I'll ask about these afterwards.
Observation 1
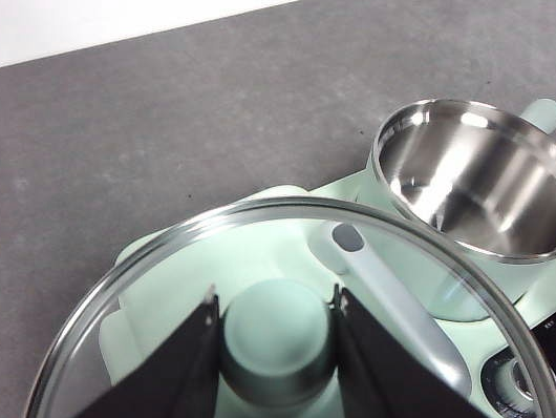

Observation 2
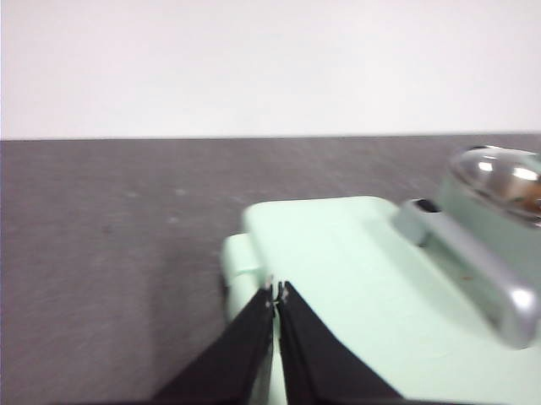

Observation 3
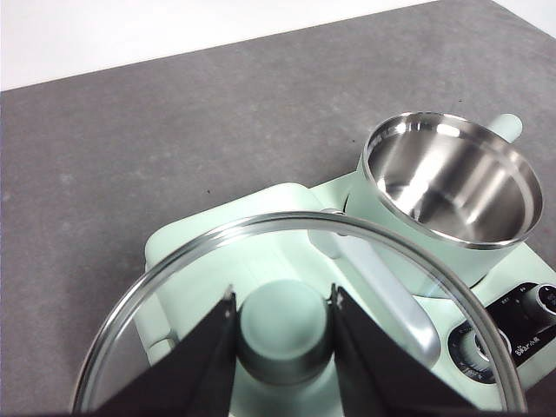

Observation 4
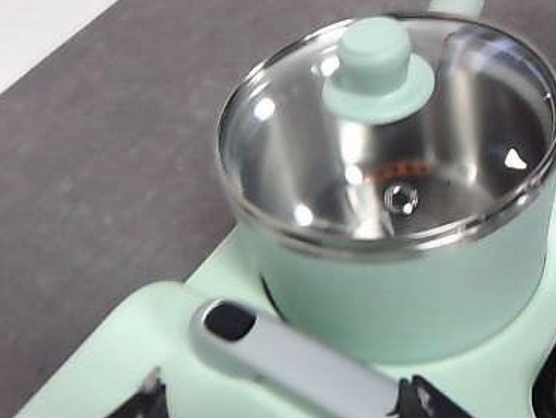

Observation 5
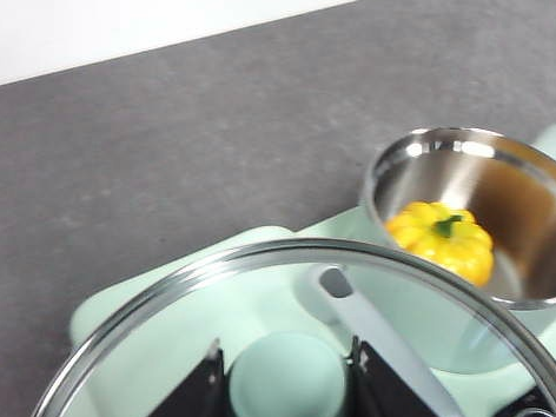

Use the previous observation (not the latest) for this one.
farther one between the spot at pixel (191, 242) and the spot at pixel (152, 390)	The spot at pixel (191, 242)
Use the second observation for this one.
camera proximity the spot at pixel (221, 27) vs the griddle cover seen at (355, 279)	The griddle cover seen at (355, 279)
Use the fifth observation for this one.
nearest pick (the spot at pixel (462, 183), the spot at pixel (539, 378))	The spot at pixel (539, 378)
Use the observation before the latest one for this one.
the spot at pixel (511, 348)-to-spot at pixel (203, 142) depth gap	9.7 inches
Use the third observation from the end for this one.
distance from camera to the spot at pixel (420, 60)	28.4 inches
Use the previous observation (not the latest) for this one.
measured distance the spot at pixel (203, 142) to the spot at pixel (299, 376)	13.2 inches
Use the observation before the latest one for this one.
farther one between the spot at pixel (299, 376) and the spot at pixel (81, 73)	The spot at pixel (81, 73)
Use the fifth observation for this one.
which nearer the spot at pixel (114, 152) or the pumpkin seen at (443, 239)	The pumpkin seen at (443, 239)
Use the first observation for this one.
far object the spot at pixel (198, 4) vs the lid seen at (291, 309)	The spot at pixel (198, 4)
